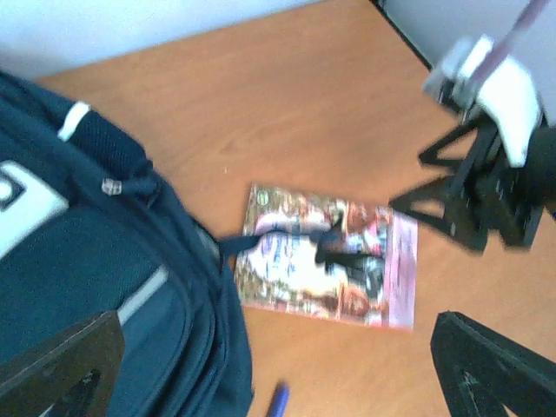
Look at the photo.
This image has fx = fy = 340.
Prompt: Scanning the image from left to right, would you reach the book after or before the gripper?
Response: After

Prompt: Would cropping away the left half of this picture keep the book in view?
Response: Yes

